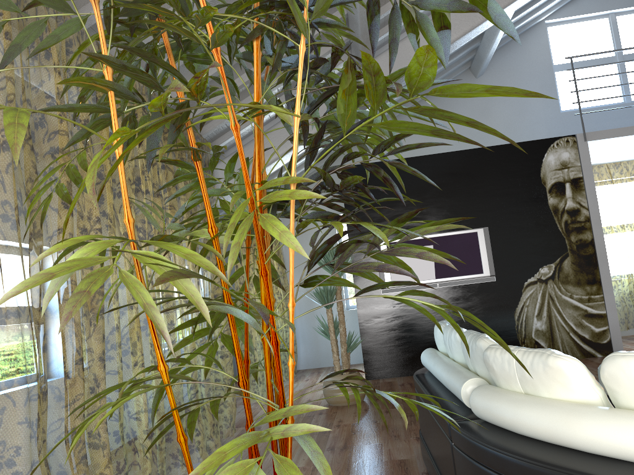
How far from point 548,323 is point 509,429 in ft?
16.6

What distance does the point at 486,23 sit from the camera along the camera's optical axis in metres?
5.27

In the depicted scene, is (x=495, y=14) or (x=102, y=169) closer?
(x=495, y=14)

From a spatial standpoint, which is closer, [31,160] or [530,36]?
[530,36]

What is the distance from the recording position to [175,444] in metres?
6.64

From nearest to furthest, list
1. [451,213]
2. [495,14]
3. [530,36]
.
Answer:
[495,14] < [451,213] < [530,36]

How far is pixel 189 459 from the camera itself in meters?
1.02

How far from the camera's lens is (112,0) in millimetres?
952

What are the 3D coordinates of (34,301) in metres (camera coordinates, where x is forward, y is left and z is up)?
(12.69, 6.53, -1.48)

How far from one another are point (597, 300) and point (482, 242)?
145 centimetres

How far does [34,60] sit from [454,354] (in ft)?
19.5

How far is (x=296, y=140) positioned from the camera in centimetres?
89

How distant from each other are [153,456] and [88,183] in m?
6.59

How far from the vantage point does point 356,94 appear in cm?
72

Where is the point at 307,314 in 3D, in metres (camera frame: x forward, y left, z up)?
(8.32, 0.15, -1.17)

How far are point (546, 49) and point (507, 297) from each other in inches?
167

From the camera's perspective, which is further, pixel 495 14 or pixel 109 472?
pixel 109 472

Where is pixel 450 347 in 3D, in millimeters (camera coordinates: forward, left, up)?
(2746, -667, -553)

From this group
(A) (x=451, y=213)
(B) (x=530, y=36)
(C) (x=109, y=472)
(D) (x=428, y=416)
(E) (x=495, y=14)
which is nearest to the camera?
(E) (x=495, y=14)

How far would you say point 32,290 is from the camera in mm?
12695

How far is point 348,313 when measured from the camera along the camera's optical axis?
27.1 feet

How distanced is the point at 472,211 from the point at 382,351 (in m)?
1.98

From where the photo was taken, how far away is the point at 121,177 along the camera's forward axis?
988mm
